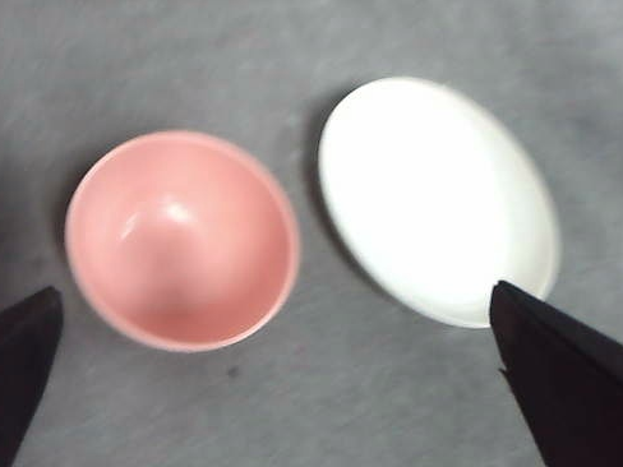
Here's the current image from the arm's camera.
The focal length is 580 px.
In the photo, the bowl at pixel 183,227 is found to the left of the gripper.
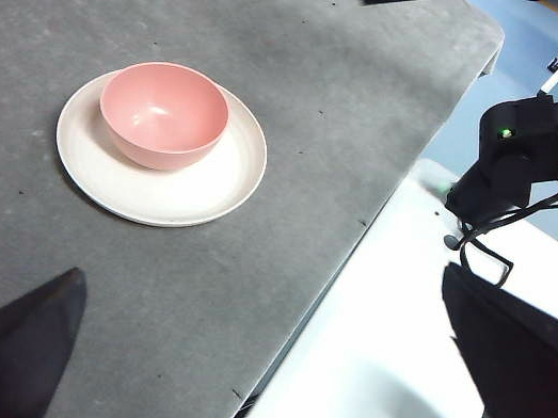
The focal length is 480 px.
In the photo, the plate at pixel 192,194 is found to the left of the gripper.
